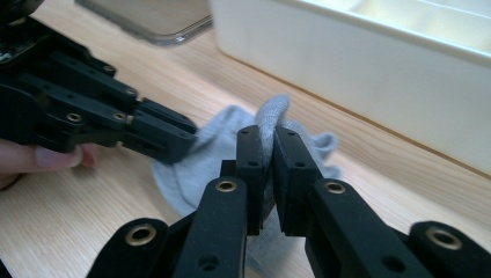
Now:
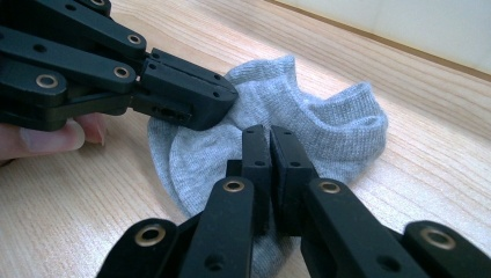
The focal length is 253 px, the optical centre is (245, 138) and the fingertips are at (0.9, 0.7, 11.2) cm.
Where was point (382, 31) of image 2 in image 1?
[308, 87]
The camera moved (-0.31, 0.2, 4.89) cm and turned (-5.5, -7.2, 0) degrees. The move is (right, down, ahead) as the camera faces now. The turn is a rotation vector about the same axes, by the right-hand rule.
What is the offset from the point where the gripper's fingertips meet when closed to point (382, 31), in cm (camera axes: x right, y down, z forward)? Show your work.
Match in image 1: (308, 87)
Lens distortion: small
With the camera's turn undone = (308, 87) rotated by (5.5, 7.2, 0) degrees = (345, 58)
Shift in x = 345 - 382 = -37 px
Pixels from centre = 345 - 245 = 100 px
Depth = (focal length · move right - pixels from centre · move ahead) / shift = (253 · (-0.31) - 100 · 4.89) / (-37) = (-78.43 - 489) / (-37) = -567.43 / (-37) = 15.3 cm
Right of the camera = (x - centre x) · depth / focal length = (382 - 245) · 15.3 / 253 = 8.3 cm
Down from the camera = (y - centre y) · depth / focal length = (31 - 138) · 15.3 / 253 = -6.5 cm
Offset = (right, down, depth) - fingertips = (8.3, -6.5, 15.3) - (0.9, 0.7, 11.2) = (7.4, -7.2, 4.1) cm
Would the fingertips close on that exact spot? no
